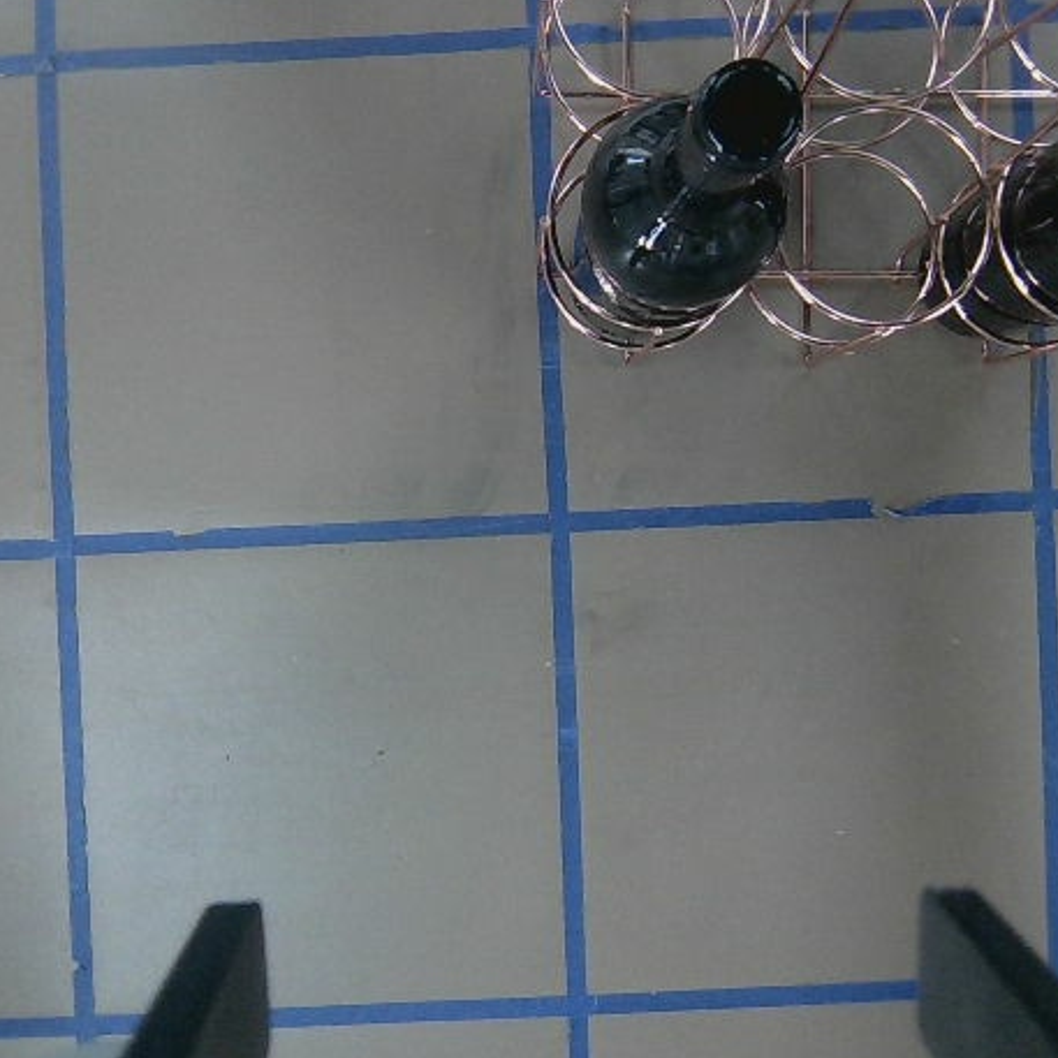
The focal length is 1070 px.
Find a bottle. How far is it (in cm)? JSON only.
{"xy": [663, 267], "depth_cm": 35.7}
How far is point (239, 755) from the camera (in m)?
0.527
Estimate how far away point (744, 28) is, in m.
0.514
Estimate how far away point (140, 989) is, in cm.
52.9
